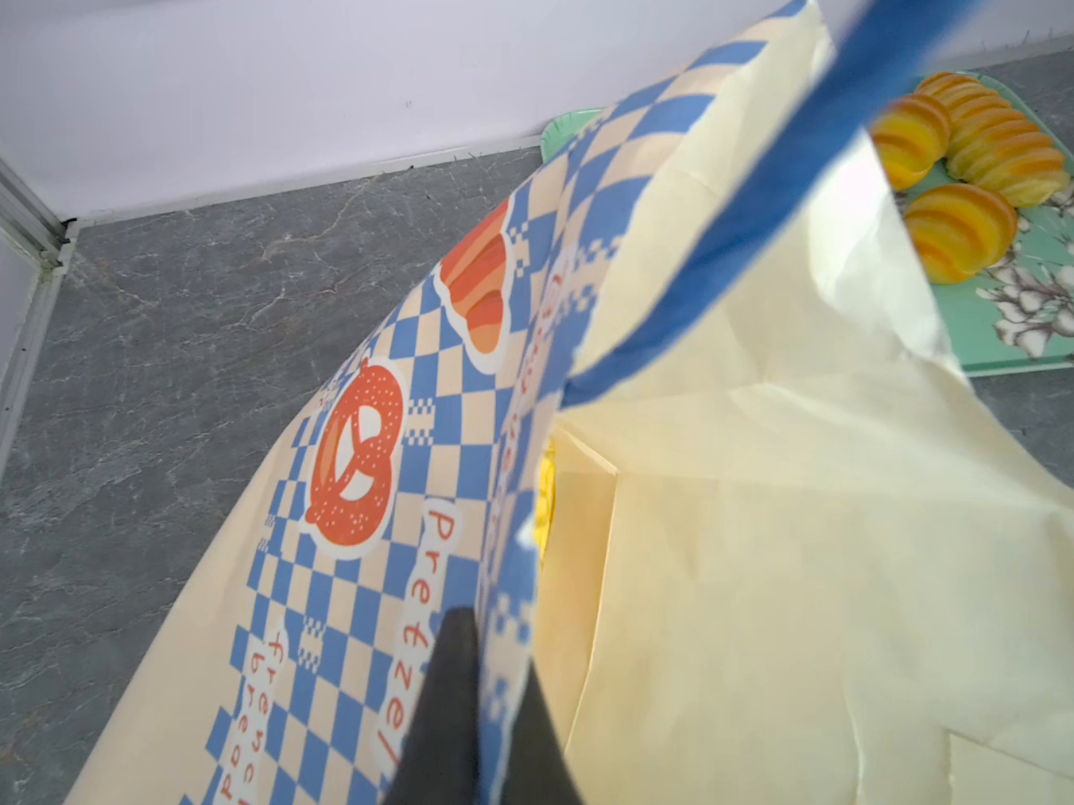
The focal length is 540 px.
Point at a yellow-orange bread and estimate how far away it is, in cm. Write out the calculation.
Location: (960, 219)
Opposite edges: (945, 185), (982, 269)
Apparent span = √((982 - 945)² + (269 - 185)²) = 92 px
Real span ≈ 6.6 cm
Depth = focal length · real span / apparent span = 540 · 6.6 / 92 = 38.7 cm
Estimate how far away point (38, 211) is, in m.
0.545
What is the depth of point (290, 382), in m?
0.433
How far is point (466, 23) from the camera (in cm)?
47.9
